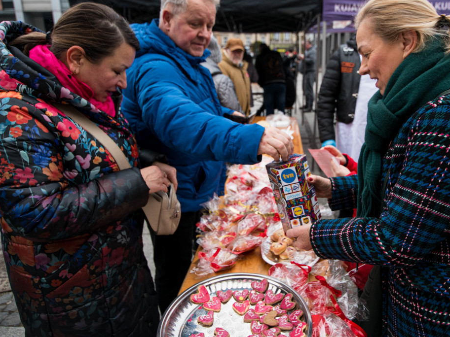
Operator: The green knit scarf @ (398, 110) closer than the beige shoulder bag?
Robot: yep
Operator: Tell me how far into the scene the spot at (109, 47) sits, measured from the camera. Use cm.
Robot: 106.7
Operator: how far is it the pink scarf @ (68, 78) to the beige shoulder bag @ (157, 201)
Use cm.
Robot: 39.4
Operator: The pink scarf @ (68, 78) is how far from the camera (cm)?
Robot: 104.3
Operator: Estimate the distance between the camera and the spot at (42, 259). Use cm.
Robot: 101.4
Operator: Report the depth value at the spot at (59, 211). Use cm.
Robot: 92.7
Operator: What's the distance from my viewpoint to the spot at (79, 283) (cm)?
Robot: 104.8
